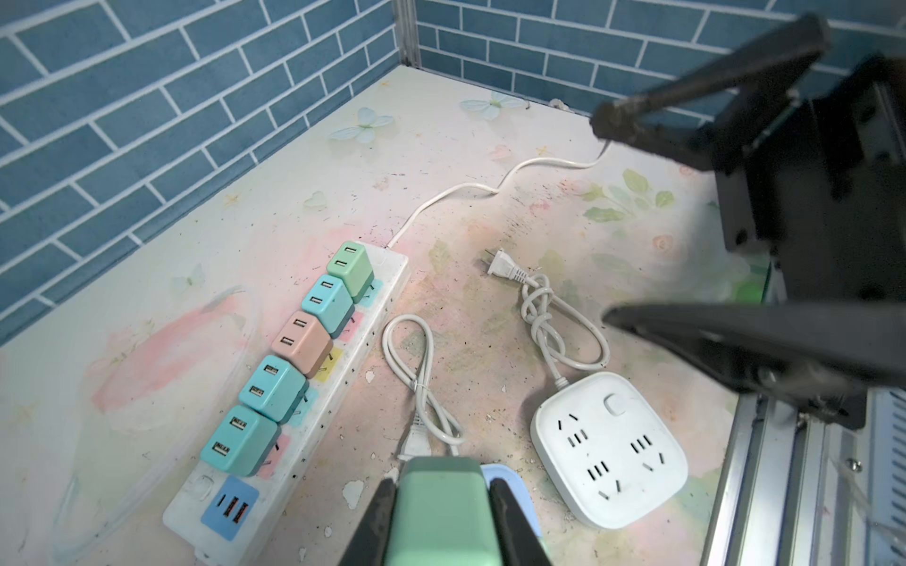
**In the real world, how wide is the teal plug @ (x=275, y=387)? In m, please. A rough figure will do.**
0.04 m.

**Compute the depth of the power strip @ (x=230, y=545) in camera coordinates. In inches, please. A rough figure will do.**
10 in.

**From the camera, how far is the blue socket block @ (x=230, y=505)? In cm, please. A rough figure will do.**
26 cm.

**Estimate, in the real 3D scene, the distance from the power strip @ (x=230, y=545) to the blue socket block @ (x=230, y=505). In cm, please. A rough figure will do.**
3 cm.

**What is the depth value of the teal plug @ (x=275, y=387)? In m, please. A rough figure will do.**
0.26 m.

